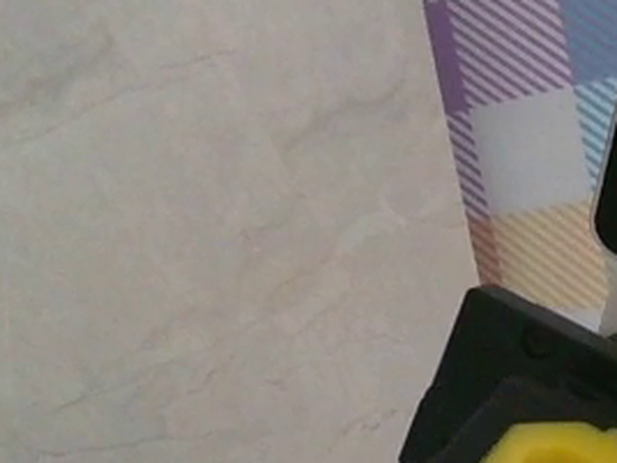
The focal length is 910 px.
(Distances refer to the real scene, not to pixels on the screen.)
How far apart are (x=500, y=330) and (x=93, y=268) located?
9.47 inches

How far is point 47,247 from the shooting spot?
356mm

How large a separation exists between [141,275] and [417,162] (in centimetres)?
27.2

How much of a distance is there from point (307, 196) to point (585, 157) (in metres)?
0.286

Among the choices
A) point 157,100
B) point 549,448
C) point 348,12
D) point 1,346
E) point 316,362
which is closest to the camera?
point 549,448

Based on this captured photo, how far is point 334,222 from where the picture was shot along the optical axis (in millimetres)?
522

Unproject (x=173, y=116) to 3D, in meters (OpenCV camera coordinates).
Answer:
(-0.059, -0.051, 0.425)

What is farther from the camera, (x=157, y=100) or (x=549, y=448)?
(x=157, y=100)

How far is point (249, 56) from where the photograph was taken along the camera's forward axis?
1.569ft

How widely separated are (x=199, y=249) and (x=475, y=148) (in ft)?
1.210

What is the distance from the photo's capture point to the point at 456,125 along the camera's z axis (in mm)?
738

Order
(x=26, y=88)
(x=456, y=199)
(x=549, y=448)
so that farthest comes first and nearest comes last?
(x=456, y=199)
(x=26, y=88)
(x=549, y=448)

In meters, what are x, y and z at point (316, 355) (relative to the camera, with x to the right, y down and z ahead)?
(0.005, 0.067, 0.487)

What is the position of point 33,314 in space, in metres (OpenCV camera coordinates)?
(-0.099, 0.031, 0.346)

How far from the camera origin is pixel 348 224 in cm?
53.3

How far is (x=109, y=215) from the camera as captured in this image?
384 millimetres

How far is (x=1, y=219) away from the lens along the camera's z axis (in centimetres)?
34.2

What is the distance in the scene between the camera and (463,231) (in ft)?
2.160

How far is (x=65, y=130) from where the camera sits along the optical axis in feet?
1.221

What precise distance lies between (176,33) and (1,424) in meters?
0.197

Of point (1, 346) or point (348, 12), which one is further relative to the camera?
point (348, 12)

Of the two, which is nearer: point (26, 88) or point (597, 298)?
point (26, 88)

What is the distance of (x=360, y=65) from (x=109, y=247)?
0.246m
